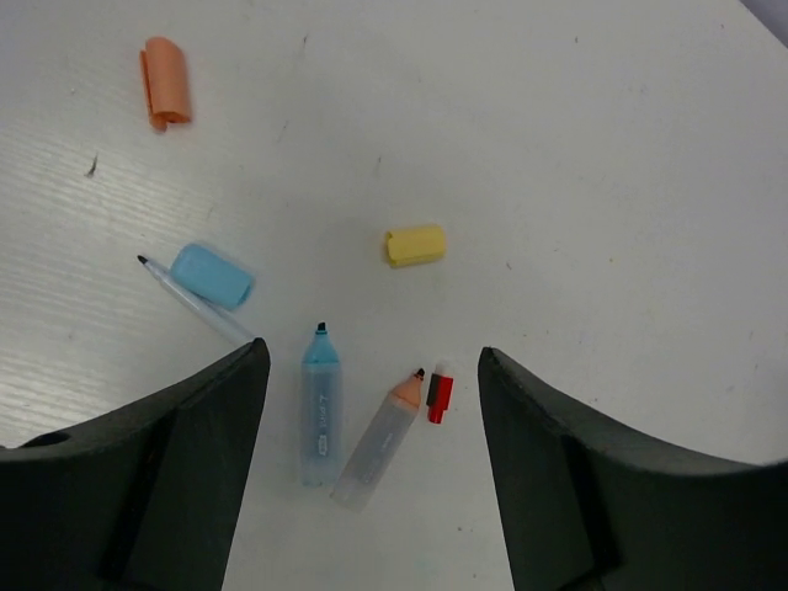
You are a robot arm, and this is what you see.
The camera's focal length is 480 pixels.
Looking through the camera, which side of the blue cap at column 198, row 270 does the yellow cap at column 409, row 245 sit on, left or right?
Answer: right
To get the yellow cap at column 409, row 245 sliding toward the blue cap at column 198, row 270, which side of it do I hit, right or left, camera view?
Answer: right
